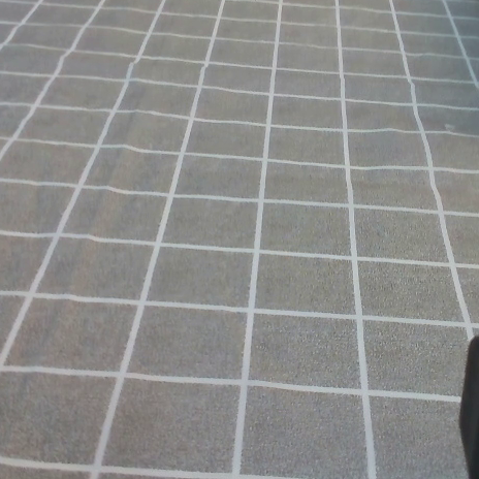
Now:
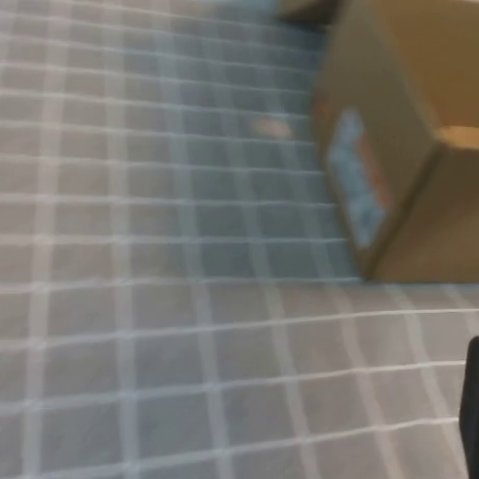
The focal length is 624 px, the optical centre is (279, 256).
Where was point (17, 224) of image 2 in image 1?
[312, 87]
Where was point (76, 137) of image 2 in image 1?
[362, 34]
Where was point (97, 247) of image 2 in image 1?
[386, 107]
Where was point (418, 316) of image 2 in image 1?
out of view
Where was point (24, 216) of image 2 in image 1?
[318, 82]
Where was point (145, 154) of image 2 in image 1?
[426, 47]
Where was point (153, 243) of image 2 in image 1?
[440, 108]
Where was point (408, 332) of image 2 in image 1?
out of view
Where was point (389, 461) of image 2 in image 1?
out of view
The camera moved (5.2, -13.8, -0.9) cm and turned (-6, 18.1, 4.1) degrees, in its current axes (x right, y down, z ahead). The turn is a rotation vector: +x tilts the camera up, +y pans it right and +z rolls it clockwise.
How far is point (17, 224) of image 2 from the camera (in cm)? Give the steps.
In image 1: (312, 87)
Lens distortion: small
Without the rotation = (312, 87) rotated by (6, -18.1, -4.1) degrees = (93, 11)
Parallax in y = 11 - 224 = -213 px
Pixels from centre = 11 - 256 = -245 px
Depth = (focal length × move down - pixels from centre × move ahead) / parallax = (624 × (-13.8) - (-245) × (-0.9)) / (-213) = (-8611.2 - 220.5) / (-213) = -8831.7 / (-213) = 41.5 cm
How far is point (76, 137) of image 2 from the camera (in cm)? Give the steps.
In image 1: (362, 34)
Lens distortion: small
Without the rotation = (362, 34) rotated by (6, -18.1, -4.1) degrees = (143, -45)
Parallax in y = -45 - 137 = -182 px
Pixels from centre = -45 - 256 = -301 px
Depth = (focal length × move down - pixels from centre × move ahead) / parallax = (624 × (-13.8) - (-301) × (-0.9)) / (-182) = (-8611.2 - 270.9) / (-182) = -8882.1 / (-182) = 48.8 cm
